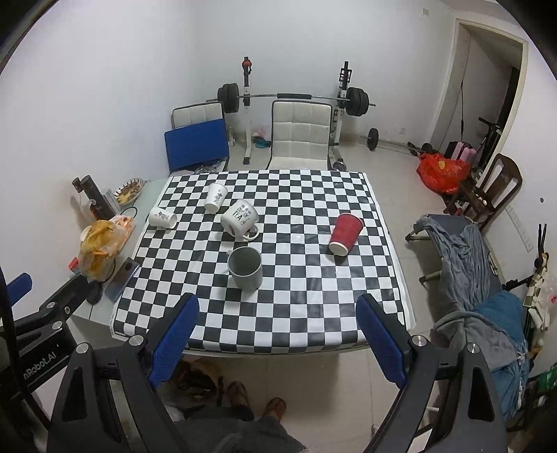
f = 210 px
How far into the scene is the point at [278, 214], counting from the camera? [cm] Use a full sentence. The camera sees the point at [278, 214] at a depth of 74.6cm.
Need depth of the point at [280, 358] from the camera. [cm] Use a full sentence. The z-distance from the camera to the point at [280, 358] is 108.2cm.
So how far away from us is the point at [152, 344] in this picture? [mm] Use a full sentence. The point at [152, 344] has a depth from the camera of 72mm.
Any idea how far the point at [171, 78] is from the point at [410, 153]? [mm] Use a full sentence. In the real scene, the point at [171, 78] and the point at [410, 153] are separated by 3067mm, point to point.
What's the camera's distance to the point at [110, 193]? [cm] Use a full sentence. The distance between the lens and the point at [110, 193] is 68.4cm.
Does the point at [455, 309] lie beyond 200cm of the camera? no
